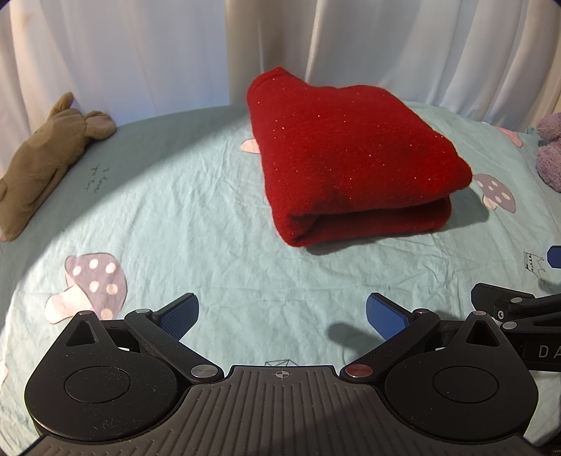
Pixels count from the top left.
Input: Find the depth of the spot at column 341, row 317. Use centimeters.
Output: 23.3 cm
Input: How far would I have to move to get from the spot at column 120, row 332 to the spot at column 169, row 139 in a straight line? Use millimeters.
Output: 420 mm
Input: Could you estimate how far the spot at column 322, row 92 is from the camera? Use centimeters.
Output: 30.4 cm
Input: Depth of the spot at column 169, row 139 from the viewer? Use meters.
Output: 0.421 m
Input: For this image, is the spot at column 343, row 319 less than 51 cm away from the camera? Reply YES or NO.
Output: YES
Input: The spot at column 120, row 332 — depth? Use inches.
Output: 3.1 in
